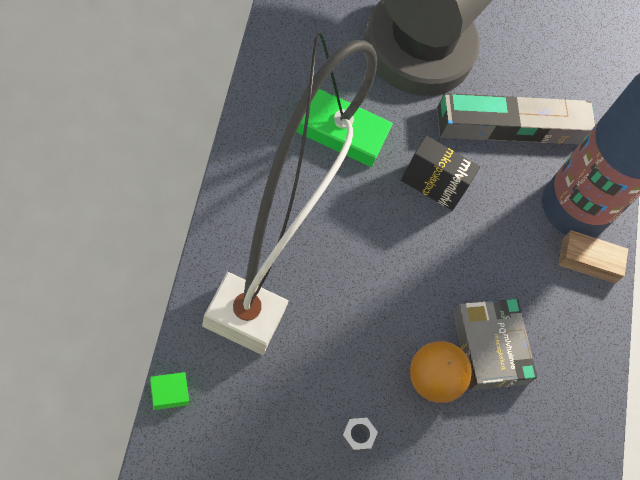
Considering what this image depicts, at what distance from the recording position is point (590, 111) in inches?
47.84

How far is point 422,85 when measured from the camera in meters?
1.202

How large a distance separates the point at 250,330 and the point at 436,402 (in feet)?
0.692

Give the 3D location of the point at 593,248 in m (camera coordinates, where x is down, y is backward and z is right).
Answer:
(0.010, -1.150, 0.318)

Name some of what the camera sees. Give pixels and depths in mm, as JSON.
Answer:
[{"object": "box", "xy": [495, 343], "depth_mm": 1076}, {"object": "block", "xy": [593, 257], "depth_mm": 1145}]

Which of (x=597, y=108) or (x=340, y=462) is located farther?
(x=597, y=108)

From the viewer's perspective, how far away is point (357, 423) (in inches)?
40.36

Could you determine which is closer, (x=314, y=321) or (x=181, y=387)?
(x=181, y=387)

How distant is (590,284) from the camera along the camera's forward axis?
1157 mm

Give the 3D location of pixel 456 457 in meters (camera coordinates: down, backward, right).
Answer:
(0.230, -1.046, 0.144)

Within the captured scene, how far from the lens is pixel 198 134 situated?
2059 millimetres

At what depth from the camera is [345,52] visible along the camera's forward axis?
913 mm

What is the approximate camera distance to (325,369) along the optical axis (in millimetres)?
1061

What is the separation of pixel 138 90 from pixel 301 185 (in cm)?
102.9

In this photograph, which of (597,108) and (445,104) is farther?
(597,108)

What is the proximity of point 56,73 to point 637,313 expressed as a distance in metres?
1.310

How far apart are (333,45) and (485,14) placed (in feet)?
0.707

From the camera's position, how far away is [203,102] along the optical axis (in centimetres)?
209.2
